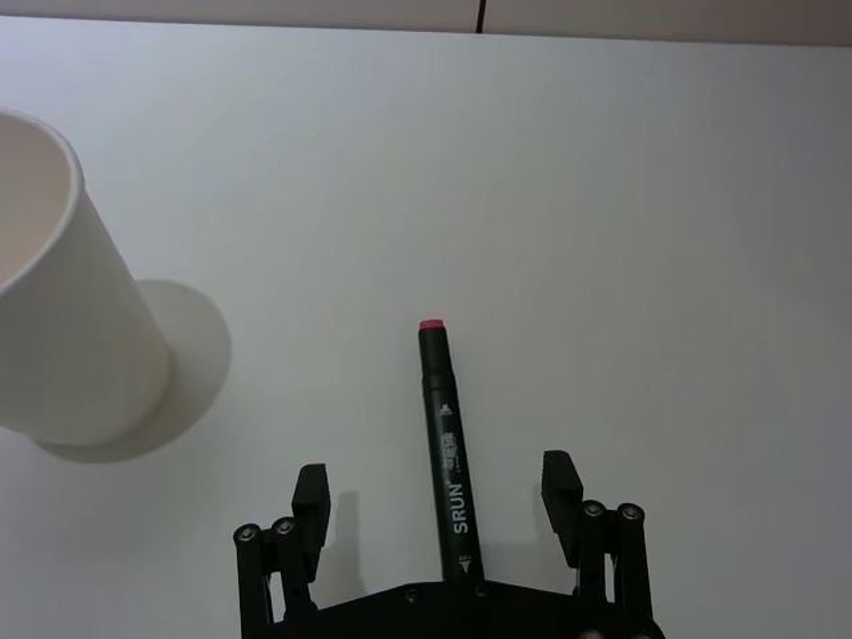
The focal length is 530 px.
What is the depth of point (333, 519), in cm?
22.8
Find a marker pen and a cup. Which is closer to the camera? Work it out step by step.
Marker pen: at (450, 475), depth ≈ 21.6 cm
Cup: at (84, 352), depth ≈ 17.9 cm
Comparison: 17.9 < 21.6
Closer: cup
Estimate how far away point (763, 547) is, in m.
0.229
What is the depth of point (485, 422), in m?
0.251
